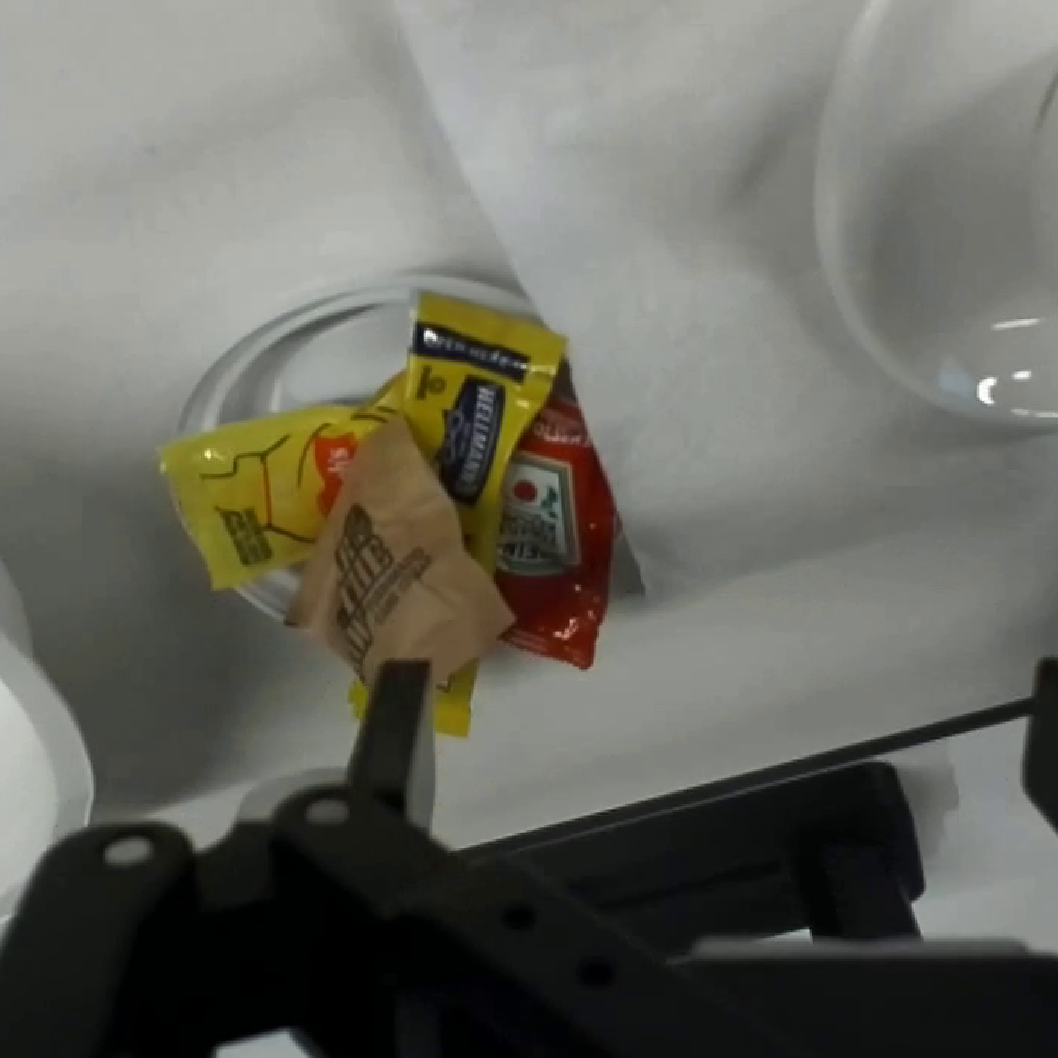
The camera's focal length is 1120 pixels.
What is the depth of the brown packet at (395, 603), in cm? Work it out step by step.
True span ≈ 4.2 cm
Opposite edges: (336, 501), (443, 683)
Span in the image = √((443 − 336)² + (683 − 501)²) = 211 px
Depth = focal length × true span / span in the image = 1120 × 4.2 / 211 = 22.3 cm
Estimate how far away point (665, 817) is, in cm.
32.8
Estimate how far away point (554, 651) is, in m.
0.251
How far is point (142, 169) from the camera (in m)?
0.196
